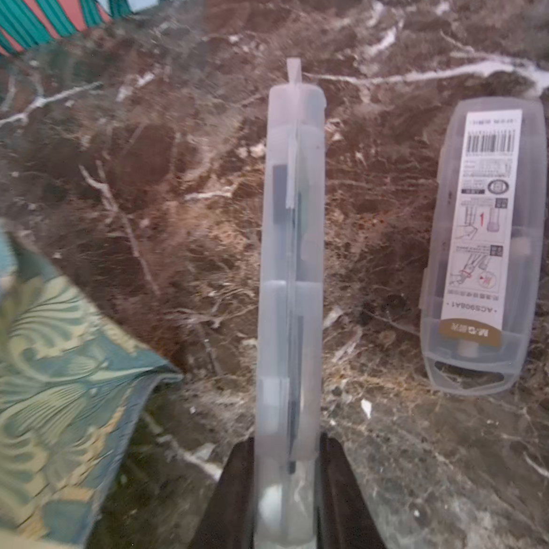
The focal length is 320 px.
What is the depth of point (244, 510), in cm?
6.8
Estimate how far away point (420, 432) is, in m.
0.157
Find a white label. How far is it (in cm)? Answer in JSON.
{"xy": [485, 194], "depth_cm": 15.5}
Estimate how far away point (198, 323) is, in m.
0.217
